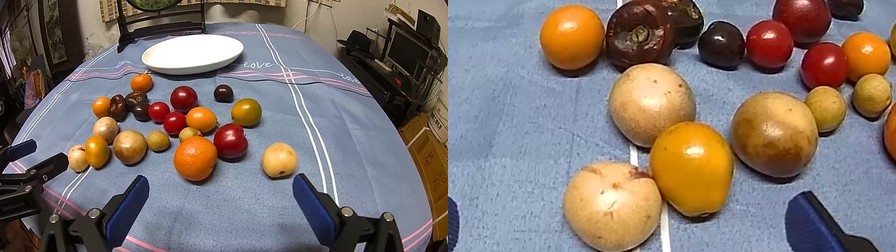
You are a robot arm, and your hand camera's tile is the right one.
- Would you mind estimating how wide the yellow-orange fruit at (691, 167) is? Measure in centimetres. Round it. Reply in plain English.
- Just about 3 cm.
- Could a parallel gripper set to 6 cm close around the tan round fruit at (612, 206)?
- Yes.
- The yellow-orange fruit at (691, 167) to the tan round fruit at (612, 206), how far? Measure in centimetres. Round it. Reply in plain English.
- About 4 cm, straight-line.
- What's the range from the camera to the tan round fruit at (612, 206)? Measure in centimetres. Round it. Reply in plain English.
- Looks like 15 cm.
